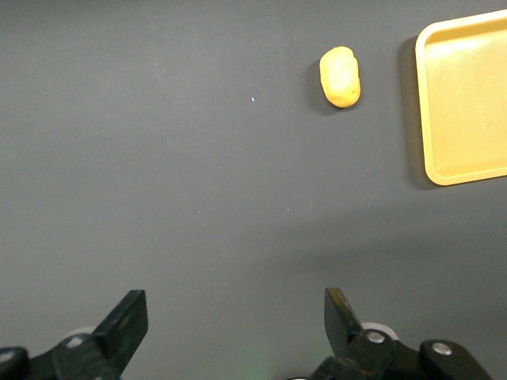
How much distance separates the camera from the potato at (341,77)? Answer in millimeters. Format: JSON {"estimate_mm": 477}
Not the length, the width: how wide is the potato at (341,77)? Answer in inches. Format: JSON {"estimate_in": 2.4}
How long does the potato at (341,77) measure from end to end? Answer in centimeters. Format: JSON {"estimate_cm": 9.5}
